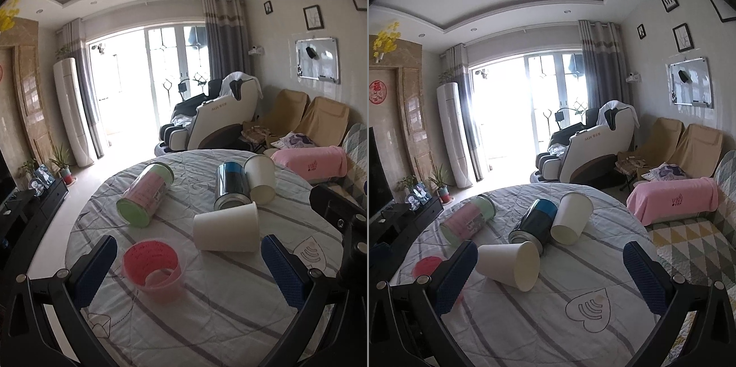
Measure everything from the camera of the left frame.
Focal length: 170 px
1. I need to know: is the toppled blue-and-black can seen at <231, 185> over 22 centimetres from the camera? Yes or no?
Yes.
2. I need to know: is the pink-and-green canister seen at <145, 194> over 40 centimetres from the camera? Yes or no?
No.
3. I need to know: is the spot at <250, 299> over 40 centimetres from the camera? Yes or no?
No.
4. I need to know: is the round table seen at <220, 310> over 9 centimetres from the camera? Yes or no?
Yes.
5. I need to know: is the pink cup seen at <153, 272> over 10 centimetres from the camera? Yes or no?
Yes.
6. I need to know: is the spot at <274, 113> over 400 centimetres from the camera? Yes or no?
No.
